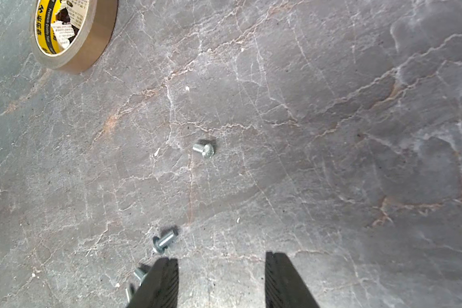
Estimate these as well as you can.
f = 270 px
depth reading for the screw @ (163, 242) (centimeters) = 18.1
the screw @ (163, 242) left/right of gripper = left
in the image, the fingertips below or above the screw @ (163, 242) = below
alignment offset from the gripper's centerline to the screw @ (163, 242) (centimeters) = left: 3.9, down: 6.0
